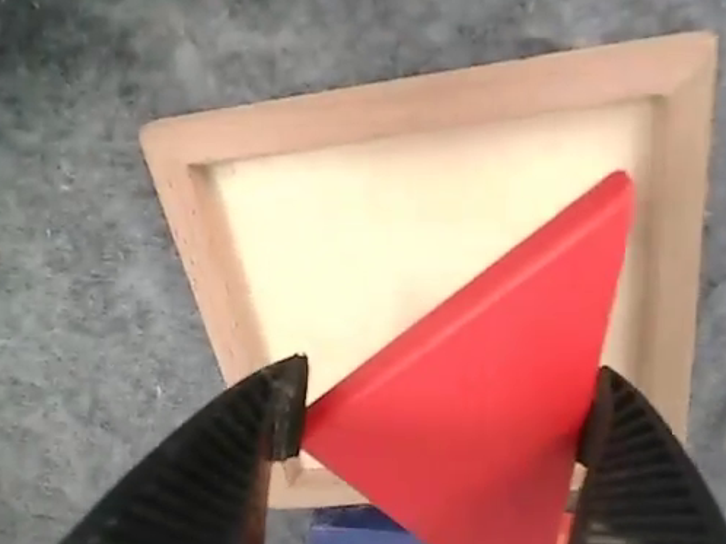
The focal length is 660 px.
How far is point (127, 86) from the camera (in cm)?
15.2
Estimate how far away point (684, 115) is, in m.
0.155
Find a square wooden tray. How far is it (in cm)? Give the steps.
Pixel: (328, 213)
Endpoints: (157, 192), (699, 235)
Size in the image = sqrt((699 - 157)**2 + (235 - 192)**2) = 544 px
Real size ~ 13.7 cm
Depth = focal length * real size / size in the image = 660 * 13.7 / 544 = 16.6 cm
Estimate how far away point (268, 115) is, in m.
0.155
